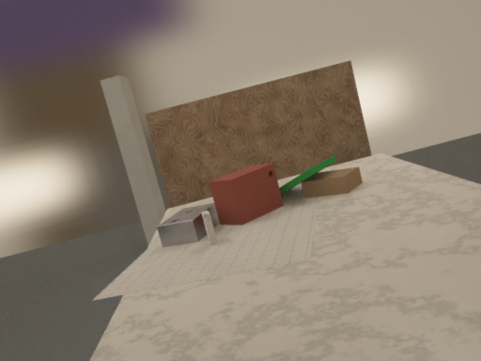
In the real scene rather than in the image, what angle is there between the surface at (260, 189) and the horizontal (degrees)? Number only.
90
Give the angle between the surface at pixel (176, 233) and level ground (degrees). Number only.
90
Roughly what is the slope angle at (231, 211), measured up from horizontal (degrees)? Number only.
90
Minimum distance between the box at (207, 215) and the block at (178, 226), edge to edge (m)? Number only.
0.028
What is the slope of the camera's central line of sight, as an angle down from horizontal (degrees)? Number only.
9
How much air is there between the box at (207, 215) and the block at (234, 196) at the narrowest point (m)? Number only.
0.080
